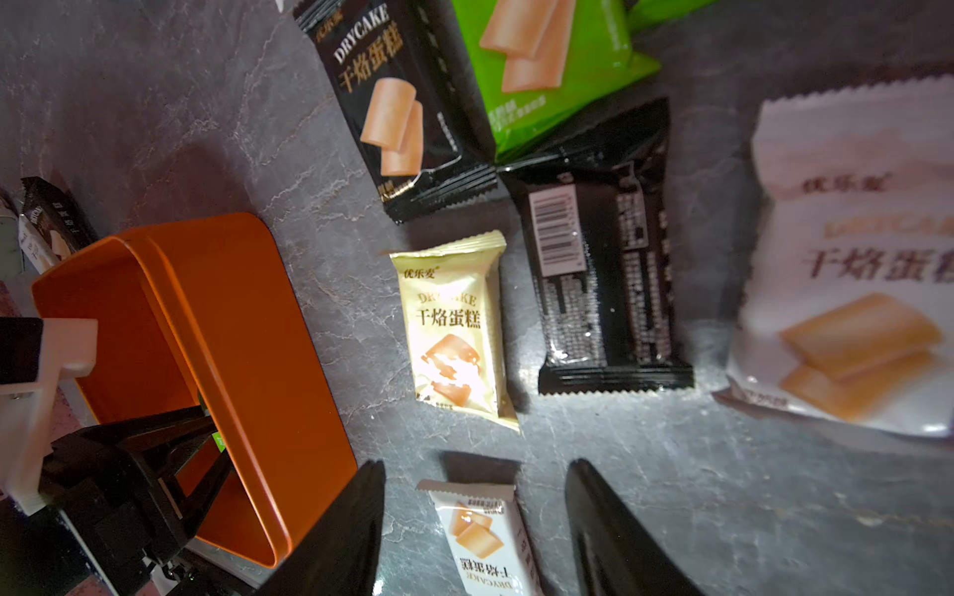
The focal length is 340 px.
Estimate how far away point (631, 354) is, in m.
0.114
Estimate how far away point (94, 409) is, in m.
0.247
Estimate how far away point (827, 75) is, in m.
0.085
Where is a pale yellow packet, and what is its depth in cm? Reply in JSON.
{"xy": [448, 276], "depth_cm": 13.5}
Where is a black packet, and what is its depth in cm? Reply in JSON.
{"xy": [372, 38], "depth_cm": 11.7}
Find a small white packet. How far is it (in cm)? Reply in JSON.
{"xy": [478, 512], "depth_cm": 16.9}
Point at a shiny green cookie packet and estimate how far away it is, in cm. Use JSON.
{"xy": [538, 88], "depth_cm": 10.2}
